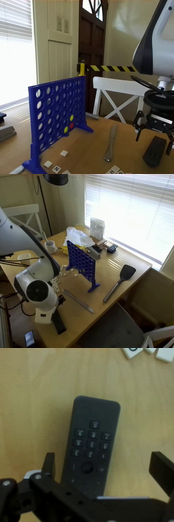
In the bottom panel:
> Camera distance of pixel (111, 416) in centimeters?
18 cm
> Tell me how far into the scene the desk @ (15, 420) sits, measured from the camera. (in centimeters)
18 cm
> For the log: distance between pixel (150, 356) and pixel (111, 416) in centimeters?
9 cm
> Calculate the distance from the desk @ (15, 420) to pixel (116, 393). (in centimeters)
12 cm
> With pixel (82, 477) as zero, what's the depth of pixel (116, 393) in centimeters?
3 cm
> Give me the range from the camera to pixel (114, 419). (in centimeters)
18 cm
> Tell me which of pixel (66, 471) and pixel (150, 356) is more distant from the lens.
pixel (150, 356)
